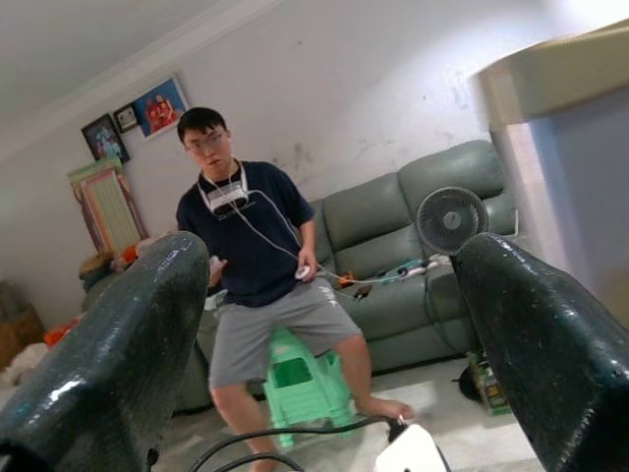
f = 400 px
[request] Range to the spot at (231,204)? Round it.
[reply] 1.45 m.
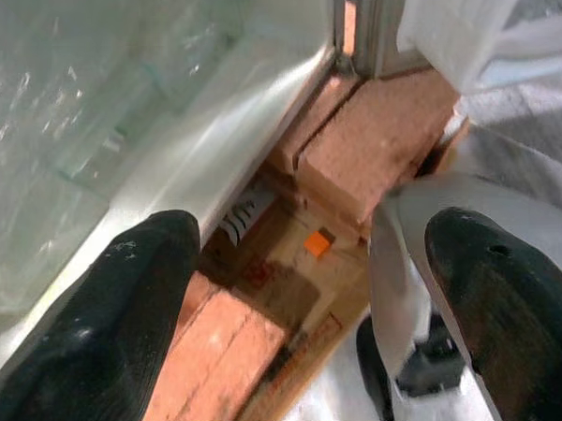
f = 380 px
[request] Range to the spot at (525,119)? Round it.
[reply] 0.61 m.
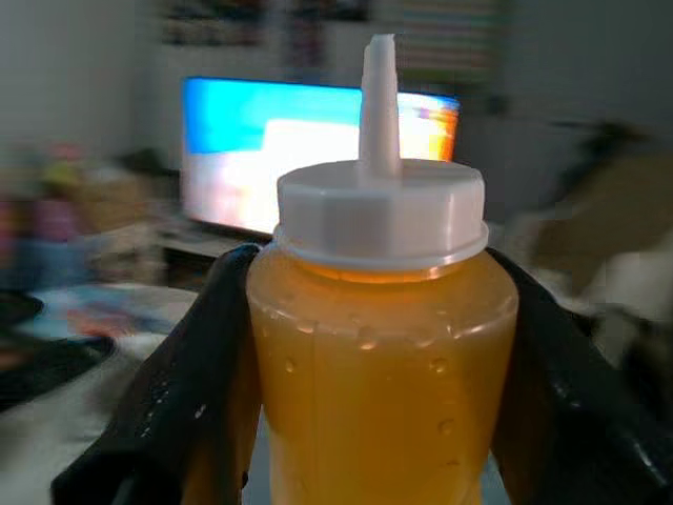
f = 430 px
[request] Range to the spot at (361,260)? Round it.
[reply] 0.06 m.
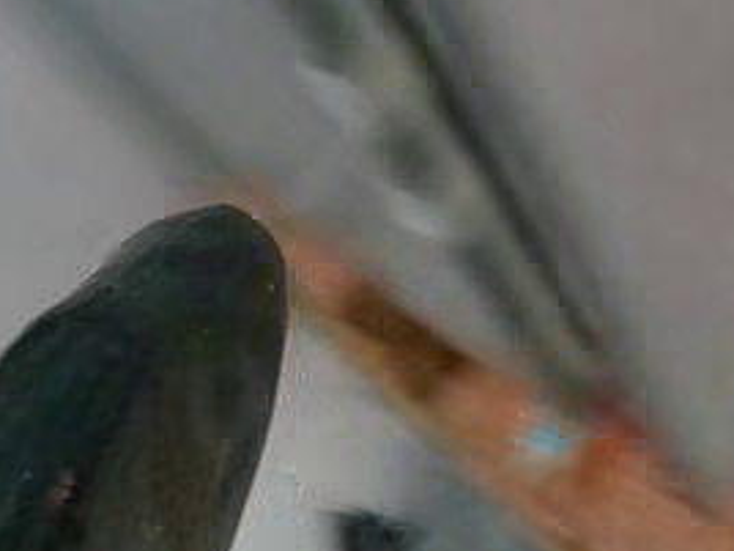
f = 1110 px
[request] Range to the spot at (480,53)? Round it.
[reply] 0.37 m.
